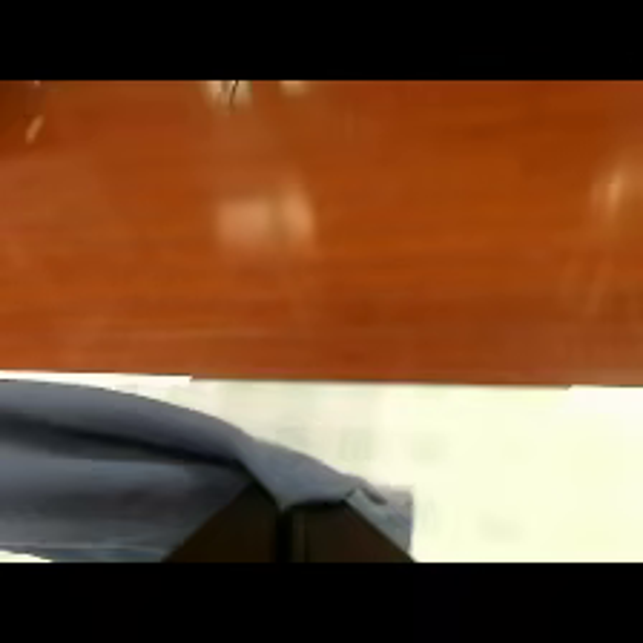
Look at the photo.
The surface at (251, 518) — depth?

15.4 centimeters

Tell me the distance from the camera to the surface at (308, 515).

15.8 centimeters

the depth at the surface at (354, 535)?

14.4 centimeters

From the surface at (308, 515), how far is the surface at (251, 518)?

1.4 centimeters

